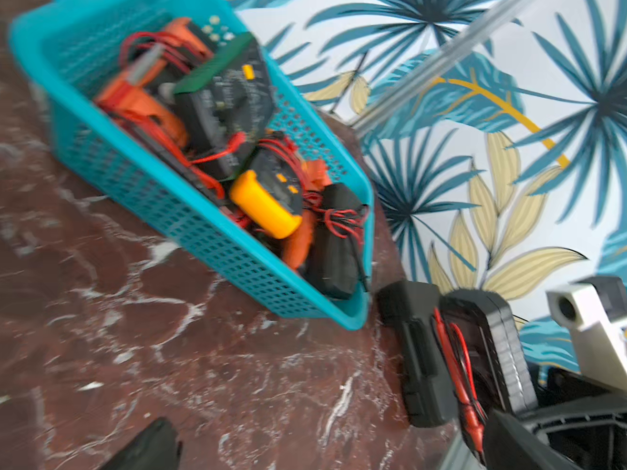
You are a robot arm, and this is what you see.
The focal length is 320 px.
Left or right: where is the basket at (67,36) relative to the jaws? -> Left, judging by the image.
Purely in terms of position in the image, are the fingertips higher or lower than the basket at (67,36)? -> The fingertips are lower in the image.
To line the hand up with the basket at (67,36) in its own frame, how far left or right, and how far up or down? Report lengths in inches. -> Go 7.2 in to the left and 4.3 in up.
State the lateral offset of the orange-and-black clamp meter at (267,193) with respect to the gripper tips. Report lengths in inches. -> 2.4 in to the left, more or less.
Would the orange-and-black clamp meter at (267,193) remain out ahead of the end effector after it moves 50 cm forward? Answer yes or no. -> No.
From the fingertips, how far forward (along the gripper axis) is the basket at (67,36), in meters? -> Something like 0.197 m.
